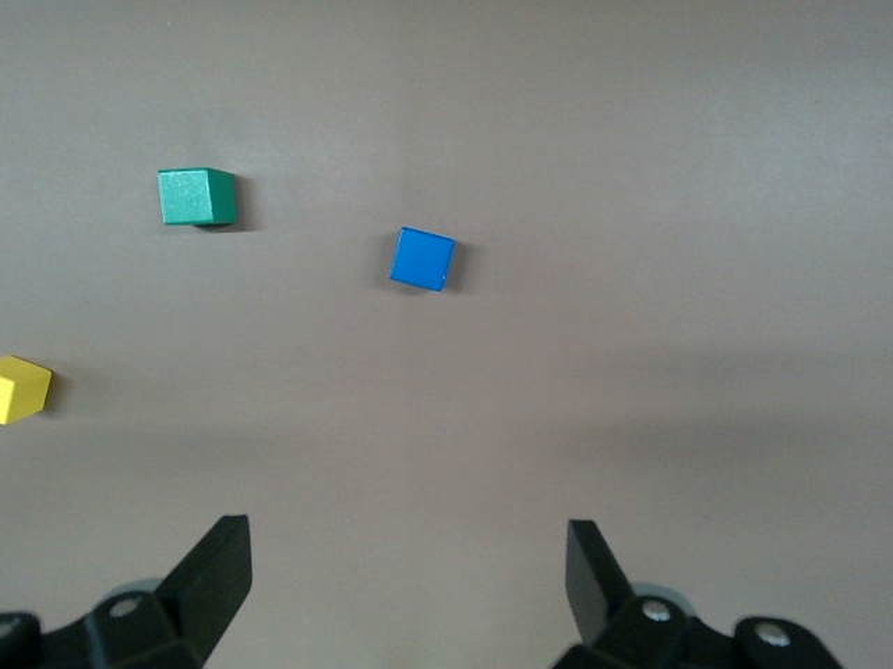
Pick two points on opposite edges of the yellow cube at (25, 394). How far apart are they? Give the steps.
True size ≈ 5.7 cm
Edge pixels: (25, 361), (25, 416)
Size in pixels = 416 − 361 = 55 px
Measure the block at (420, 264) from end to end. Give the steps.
True size ≈ 4.7 cm
Edge pixels: (415, 285), (428, 233)
Size in pixels = √((428 − 415)² + (285 − 233)²) = 54 px
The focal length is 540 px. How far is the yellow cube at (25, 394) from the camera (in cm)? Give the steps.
Distance = focal length × true size ÷ size in pixels = 540 × 5.7 ÷ 55 = 56.0 cm
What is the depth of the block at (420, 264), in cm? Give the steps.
Distance = focal length × true size ÷ size in pixels = 540 × 4.7 ÷ 54 = 47.0 cm
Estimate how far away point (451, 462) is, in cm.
58.0
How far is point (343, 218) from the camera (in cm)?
54.1
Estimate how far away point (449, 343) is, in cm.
55.7
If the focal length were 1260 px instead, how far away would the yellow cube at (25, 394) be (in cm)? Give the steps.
Distance = focal length × true size ÷ size in pixels = 1260 × 5.7 ÷ 55 = 130.6 cm
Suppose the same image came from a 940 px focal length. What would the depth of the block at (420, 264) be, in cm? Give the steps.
Distance = focal length × true size ÷ size in pixels = 940 × 4.7 ÷ 54 = 81.8 cm
